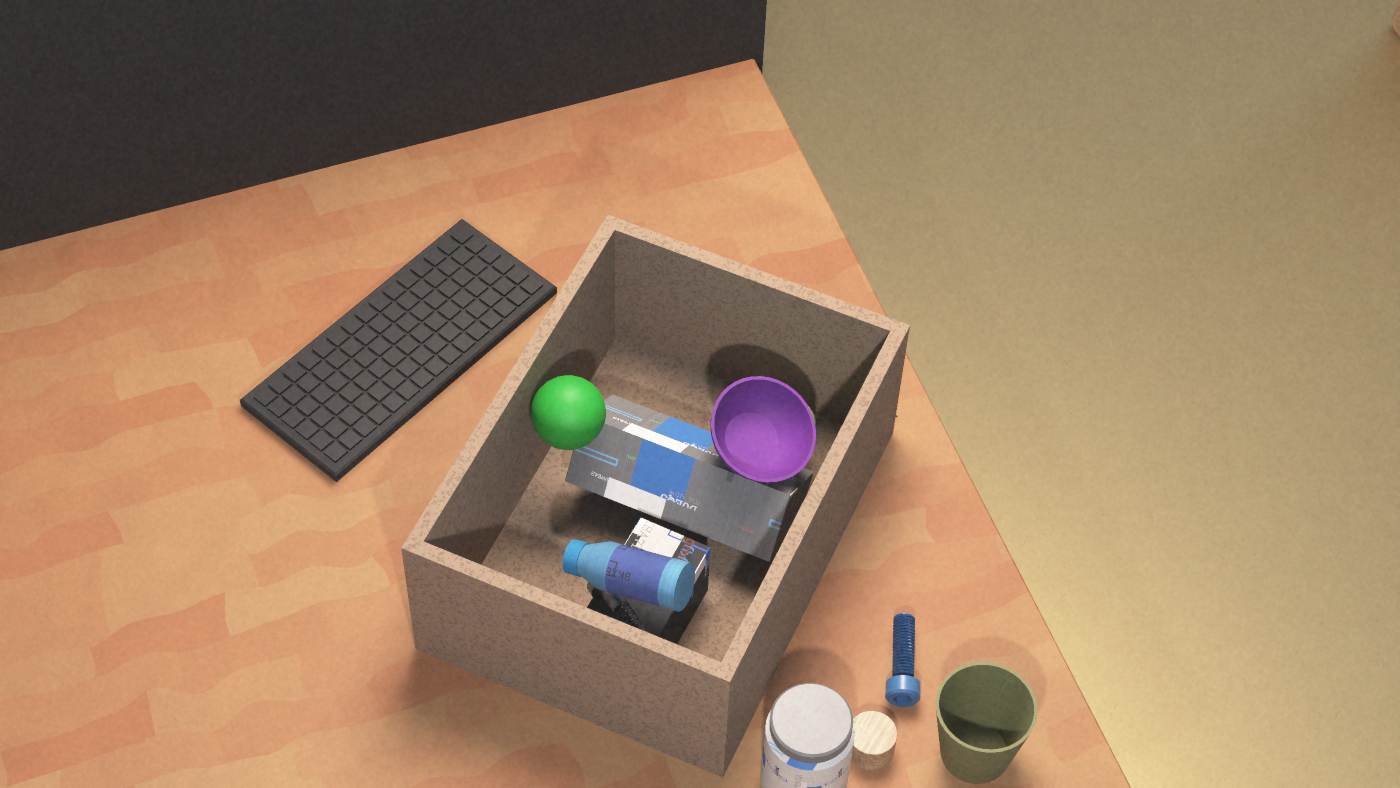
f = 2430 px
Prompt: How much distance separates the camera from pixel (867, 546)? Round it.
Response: 2.2 m.

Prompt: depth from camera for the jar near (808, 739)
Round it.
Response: 2.0 m.

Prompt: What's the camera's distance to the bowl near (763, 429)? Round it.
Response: 2.2 m.

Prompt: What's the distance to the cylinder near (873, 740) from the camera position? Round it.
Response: 2.1 m.

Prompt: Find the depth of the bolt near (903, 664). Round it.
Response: 2.1 m.

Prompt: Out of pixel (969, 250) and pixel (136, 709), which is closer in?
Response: Pixel (136, 709).

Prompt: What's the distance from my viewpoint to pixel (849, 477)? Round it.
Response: 2.2 m.

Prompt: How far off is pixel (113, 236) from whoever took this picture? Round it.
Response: 2.4 m.

